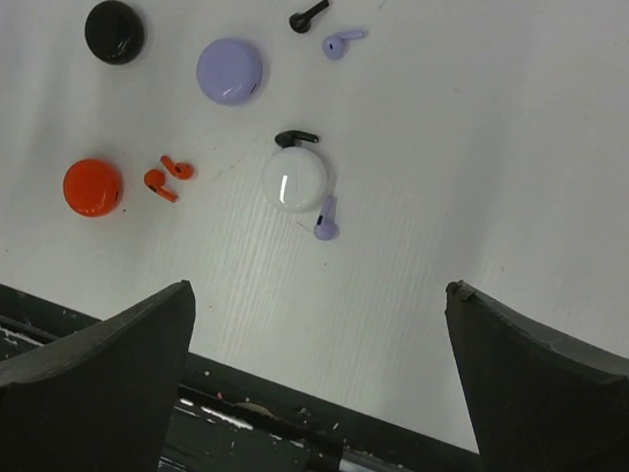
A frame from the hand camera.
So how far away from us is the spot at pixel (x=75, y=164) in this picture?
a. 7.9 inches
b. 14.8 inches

b. 14.8 inches

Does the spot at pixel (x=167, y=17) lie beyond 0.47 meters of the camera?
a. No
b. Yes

a. No

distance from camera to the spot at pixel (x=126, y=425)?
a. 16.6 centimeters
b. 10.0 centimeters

b. 10.0 centimeters

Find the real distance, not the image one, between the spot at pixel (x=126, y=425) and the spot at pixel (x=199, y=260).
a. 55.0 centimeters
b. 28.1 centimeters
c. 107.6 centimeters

b. 28.1 centimeters

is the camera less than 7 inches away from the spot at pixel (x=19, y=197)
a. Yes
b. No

b. No

